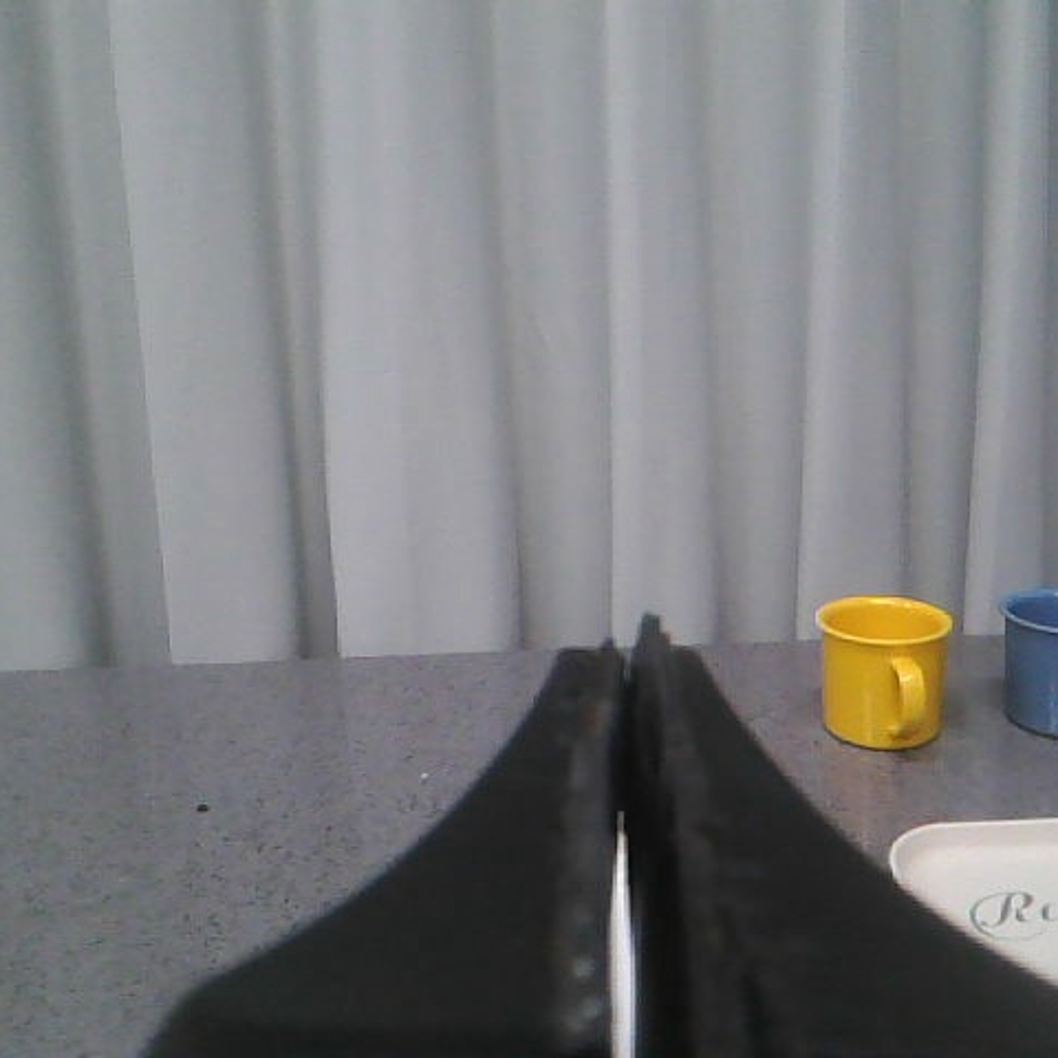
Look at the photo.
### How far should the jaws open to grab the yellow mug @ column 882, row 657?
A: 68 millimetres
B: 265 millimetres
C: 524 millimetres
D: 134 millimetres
A

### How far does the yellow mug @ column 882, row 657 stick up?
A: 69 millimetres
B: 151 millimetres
A

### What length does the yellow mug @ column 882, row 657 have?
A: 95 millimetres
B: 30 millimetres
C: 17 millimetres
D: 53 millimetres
A

